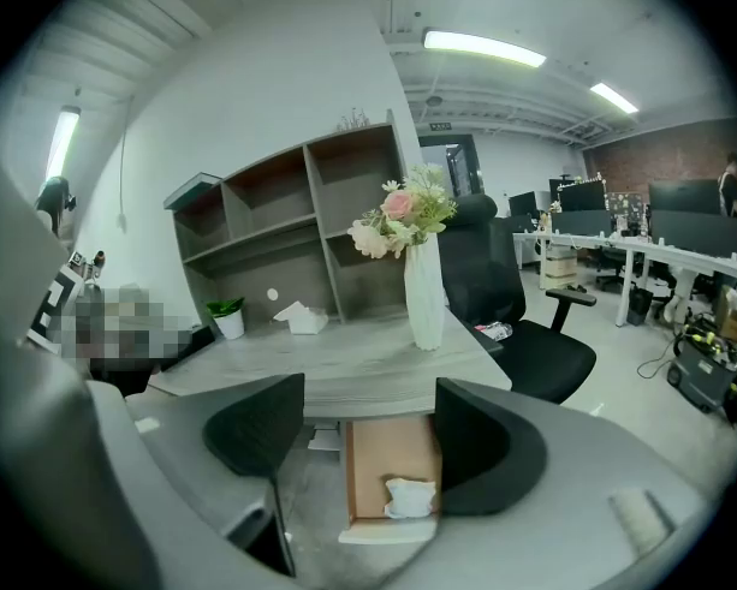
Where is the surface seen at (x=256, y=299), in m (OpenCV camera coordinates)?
(-0.461, 0.022, 0.682)

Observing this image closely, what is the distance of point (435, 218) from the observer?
255mm

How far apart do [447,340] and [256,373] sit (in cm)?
43.6

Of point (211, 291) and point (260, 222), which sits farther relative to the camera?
point (211, 291)

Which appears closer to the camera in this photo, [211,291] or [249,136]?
[249,136]

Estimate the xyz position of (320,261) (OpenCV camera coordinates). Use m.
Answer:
(-0.168, -0.118, 0.618)

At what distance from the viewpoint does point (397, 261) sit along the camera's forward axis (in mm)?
598

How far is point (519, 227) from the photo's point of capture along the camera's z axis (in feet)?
6.72

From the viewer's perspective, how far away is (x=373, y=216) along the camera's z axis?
0.979 feet

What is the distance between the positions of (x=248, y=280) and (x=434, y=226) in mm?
713

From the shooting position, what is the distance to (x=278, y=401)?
68 mm

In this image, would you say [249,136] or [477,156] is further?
[477,156]

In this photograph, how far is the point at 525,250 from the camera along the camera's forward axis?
2.65 meters

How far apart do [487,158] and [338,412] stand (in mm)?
3753

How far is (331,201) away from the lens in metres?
0.55

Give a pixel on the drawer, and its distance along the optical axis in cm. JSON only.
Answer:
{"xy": [376, 458], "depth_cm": 29.0}

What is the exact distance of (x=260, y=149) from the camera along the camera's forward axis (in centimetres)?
49.8

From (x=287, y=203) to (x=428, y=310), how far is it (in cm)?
57.1
